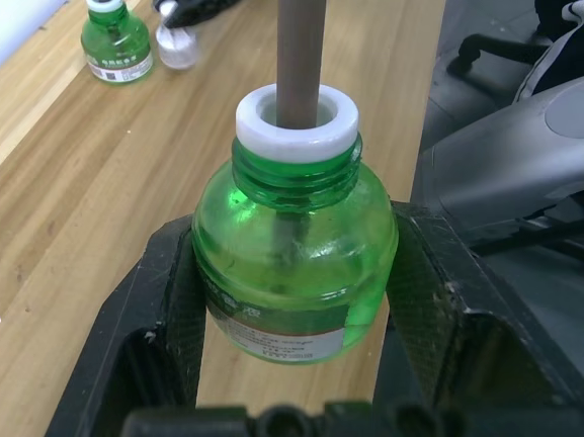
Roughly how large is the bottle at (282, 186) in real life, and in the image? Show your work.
Real size ≈ 5.6 cm
Edges: (259, 89), (324, 359)
Apparent size = sqrt((324 - 259)^2 + (359 - 89)^2) = 278 px
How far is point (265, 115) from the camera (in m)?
0.071
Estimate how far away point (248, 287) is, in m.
0.071
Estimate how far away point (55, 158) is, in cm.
25.3
